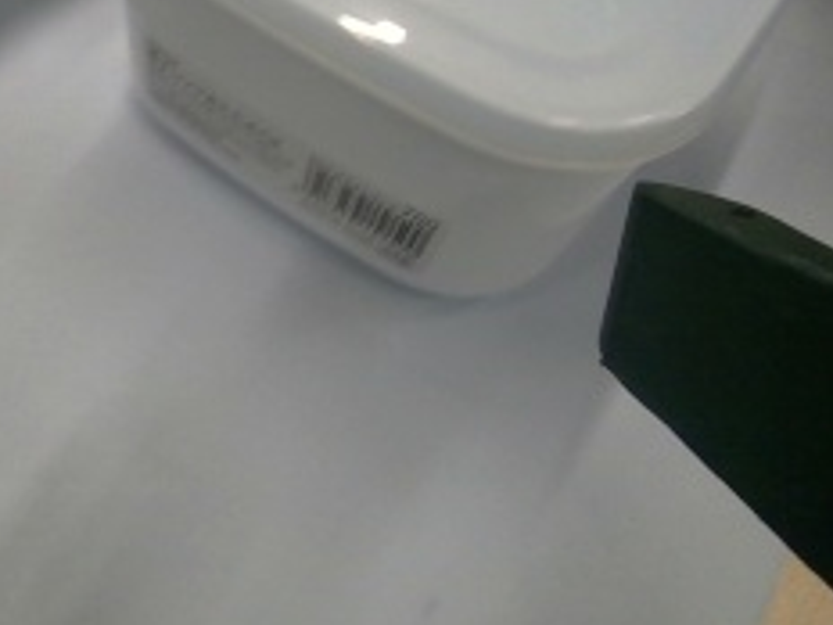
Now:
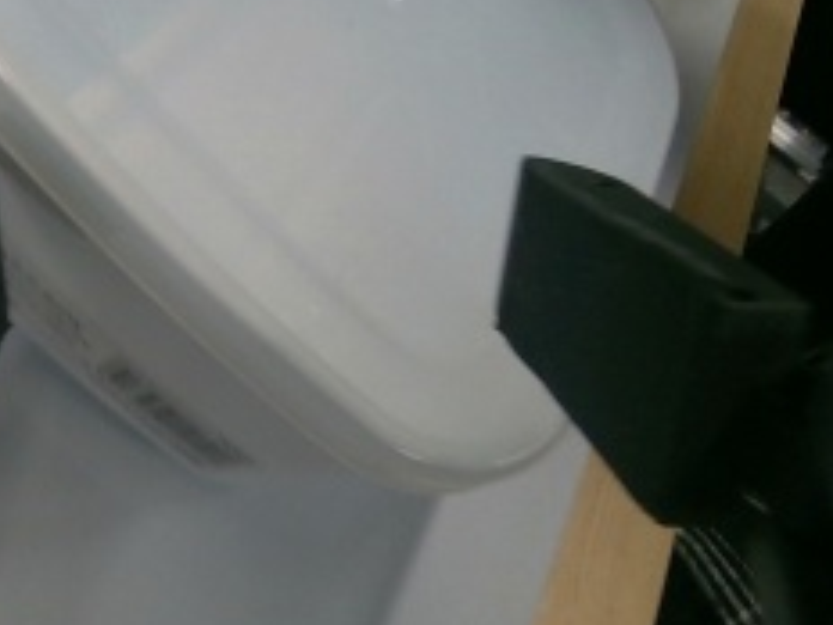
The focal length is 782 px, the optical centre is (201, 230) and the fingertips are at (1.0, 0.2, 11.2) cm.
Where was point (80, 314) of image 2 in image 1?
[276, 129]
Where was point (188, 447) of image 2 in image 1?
[390, 244]
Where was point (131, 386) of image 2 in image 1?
[329, 192]
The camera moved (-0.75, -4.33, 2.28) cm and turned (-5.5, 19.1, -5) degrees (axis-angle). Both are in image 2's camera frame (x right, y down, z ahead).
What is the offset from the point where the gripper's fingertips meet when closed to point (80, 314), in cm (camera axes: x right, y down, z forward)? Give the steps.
Same point in image 1: (276, 129)
Lens distortion: small
With the camera's turn undone = (276, 129) rotated by (5.5, -19.1, 5) degrees = (23, 43)
Parallax in y = 43 - 314 = -271 px
Pixels from centre = 43 - 230 = -187 px
Depth = (focal length * move down - pixels from centre * move ahead) / parallax = (782 * (-4.33) - (-187) * 2.28) / (-271) = (-3386.06 - (-426.36)) / (-271) = -2959.7 / (-271) = 10.9 cm
Right of the camera = (x - centre x) * depth / focal length = (80 - 201) * 10.9 / 782 = -1.7 cm
Down from the camera = (y - centre y) * depth / focal length = (314 - 230) * 10.9 / 782 = 1.2 cm
From the fingertips = (right, down, depth) - fingertips = (-1.7, 1.2, 10.9) - (1.0, 0.2, 11.2) = (-2.7, 1.0, -0.3) cm
Between the fingers? maybe
